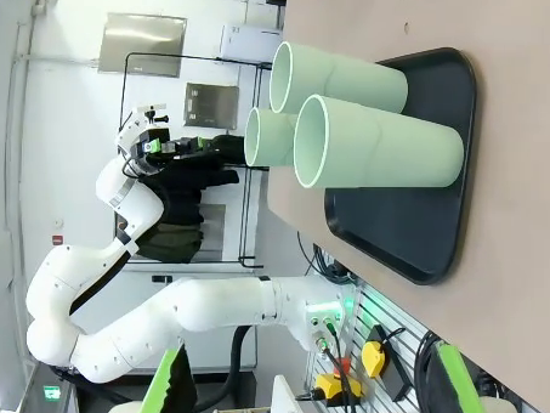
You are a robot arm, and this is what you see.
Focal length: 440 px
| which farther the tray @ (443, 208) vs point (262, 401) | point (262, 401) |
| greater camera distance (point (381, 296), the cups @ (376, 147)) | point (381, 296) |
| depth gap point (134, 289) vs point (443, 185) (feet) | 12.5 |
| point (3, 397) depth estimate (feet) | 10.0 |
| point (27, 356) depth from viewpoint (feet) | 12.3 |
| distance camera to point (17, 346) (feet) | 11.8 |
